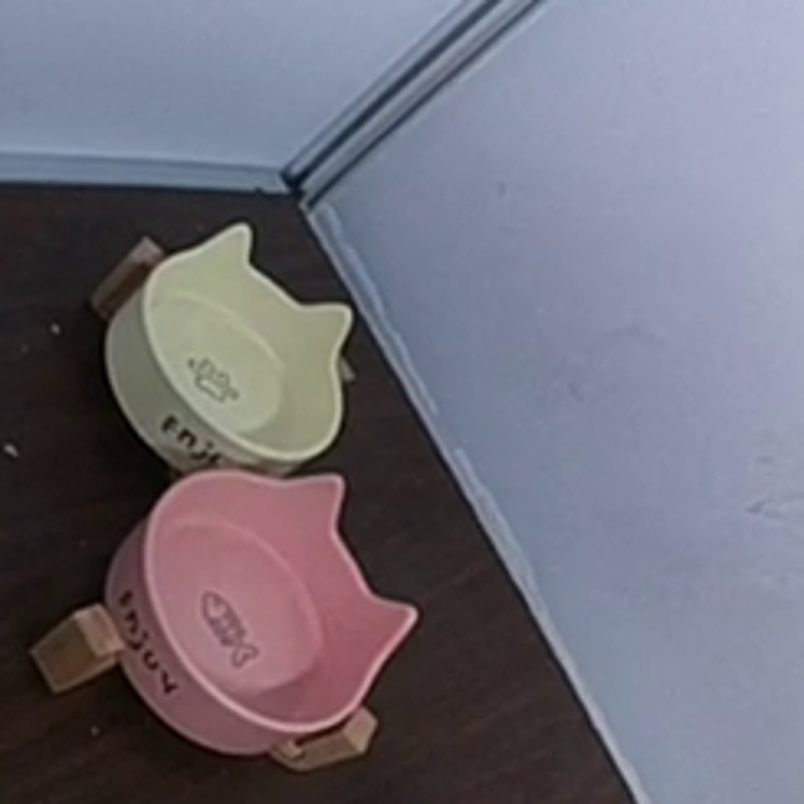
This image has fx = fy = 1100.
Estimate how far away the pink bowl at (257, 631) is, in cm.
48.5
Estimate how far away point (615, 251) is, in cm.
71.4
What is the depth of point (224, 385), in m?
0.57
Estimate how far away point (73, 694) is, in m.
0.45
